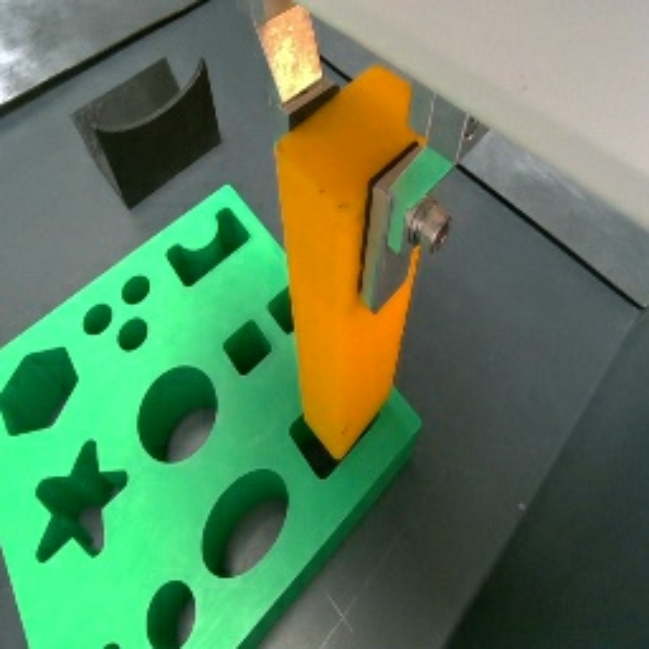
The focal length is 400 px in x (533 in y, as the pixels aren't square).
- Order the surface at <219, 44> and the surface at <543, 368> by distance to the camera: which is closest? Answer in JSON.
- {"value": "surface at <543, 368>"}
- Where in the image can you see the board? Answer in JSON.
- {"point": [115, 419]}
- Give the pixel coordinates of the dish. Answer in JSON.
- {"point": null}
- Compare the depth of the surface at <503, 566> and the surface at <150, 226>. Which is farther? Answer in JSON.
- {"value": "surface at <150, 226>"}
